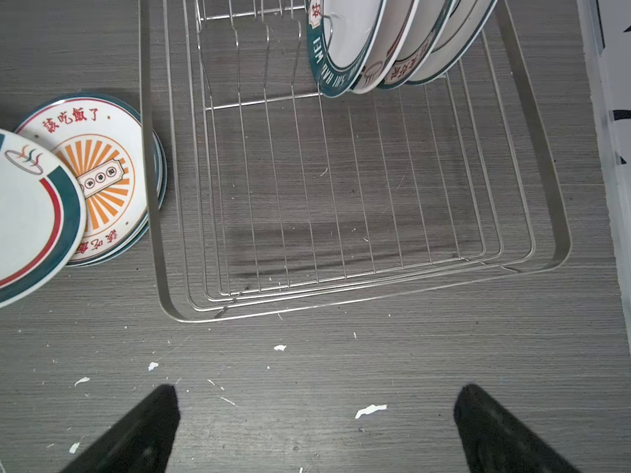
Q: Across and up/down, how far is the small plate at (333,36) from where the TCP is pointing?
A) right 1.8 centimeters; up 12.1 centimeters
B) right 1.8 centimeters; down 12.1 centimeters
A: A
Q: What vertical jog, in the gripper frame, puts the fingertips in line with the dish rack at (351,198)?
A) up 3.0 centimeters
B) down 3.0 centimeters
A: B
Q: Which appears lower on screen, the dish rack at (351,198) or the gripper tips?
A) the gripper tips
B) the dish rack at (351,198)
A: A
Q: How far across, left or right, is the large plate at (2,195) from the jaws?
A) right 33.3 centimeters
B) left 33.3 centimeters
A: B
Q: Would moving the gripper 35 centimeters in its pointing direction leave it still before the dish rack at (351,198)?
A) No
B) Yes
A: A
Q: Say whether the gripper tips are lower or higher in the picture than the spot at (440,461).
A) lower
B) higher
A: B
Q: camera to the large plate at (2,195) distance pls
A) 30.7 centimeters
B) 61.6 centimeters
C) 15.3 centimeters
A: A
